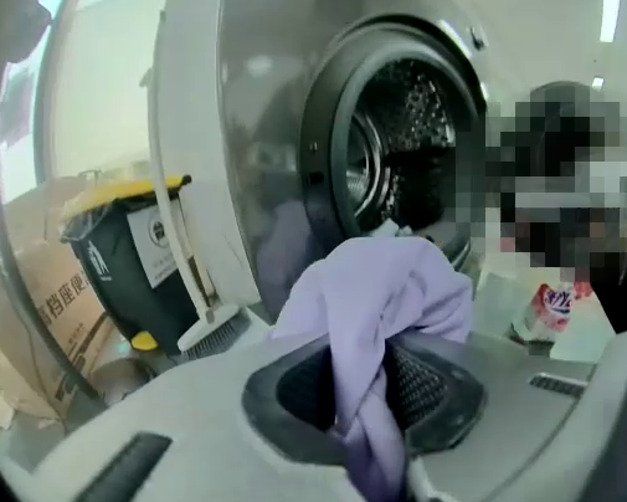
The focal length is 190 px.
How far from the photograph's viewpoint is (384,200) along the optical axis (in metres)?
0.724

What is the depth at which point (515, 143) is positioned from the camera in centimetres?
23.1

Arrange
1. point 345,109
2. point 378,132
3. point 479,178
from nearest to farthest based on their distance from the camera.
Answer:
1. point 345,109
2. point 479,178
3. point 378,132

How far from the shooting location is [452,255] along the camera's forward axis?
356 millimetres

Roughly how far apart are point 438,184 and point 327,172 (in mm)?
461

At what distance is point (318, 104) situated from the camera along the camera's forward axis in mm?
160

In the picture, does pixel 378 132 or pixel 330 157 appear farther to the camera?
pixel 378 132

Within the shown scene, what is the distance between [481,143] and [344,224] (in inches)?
15.98

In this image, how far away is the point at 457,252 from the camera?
1.166ft

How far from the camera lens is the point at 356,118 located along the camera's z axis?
1.941 feet

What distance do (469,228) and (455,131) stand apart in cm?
25.3

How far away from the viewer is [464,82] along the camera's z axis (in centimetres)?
20.3

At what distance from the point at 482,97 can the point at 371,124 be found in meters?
0.438

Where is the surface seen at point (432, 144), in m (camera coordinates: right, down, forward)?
(0.356, -0.324, 0.445)

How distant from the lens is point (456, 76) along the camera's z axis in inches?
7.55

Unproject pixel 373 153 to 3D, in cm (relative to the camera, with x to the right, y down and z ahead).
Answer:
(22.9, -39.0, 66.1)

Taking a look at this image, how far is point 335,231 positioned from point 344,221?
0.052 feet

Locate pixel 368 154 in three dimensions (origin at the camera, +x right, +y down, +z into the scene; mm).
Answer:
(211, -388, 673)

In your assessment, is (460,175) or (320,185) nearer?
(320,185)

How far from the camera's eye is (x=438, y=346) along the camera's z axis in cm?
7.2

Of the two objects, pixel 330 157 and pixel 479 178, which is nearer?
pixel 330 157

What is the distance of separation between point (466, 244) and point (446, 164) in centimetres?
24.2

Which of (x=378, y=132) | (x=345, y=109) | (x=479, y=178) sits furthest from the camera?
(x=378, y=132)
